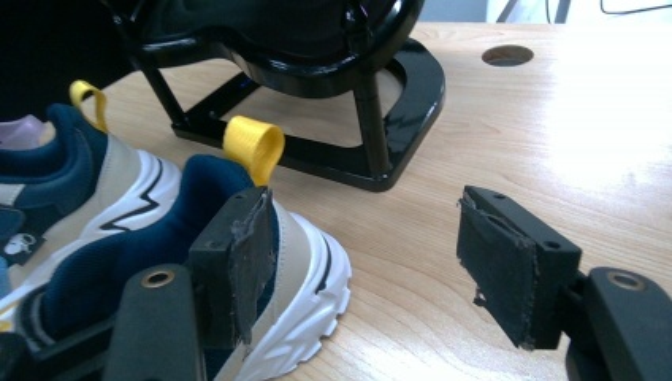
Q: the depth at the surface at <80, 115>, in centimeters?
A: roughly 23.6 cm
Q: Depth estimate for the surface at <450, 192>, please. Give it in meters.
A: roughly 0.247 m
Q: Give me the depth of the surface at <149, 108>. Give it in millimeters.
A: roughly 454 mm
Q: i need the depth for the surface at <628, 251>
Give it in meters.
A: roughly 0.191 m
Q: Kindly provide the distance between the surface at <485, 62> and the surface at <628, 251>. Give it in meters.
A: roughly 0.239 m
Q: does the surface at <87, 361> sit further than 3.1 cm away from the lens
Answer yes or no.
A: yes
